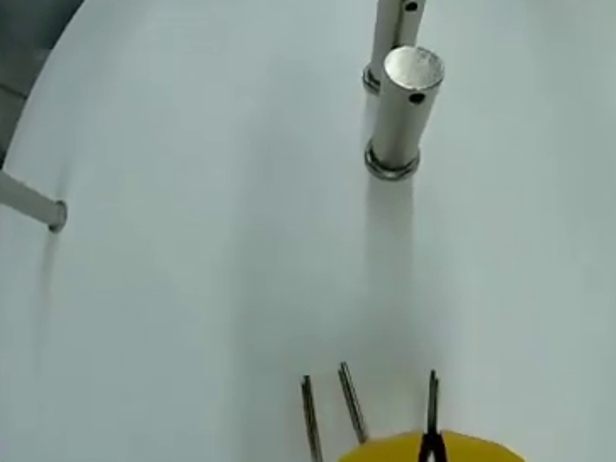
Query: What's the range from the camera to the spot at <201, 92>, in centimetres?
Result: 18.8
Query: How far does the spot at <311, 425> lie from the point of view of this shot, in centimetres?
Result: 13.5
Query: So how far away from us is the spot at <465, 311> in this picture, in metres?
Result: 0.140
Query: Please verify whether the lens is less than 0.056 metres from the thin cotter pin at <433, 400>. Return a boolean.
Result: False
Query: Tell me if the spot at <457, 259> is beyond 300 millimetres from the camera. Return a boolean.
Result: False
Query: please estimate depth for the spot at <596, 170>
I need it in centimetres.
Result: 15.0
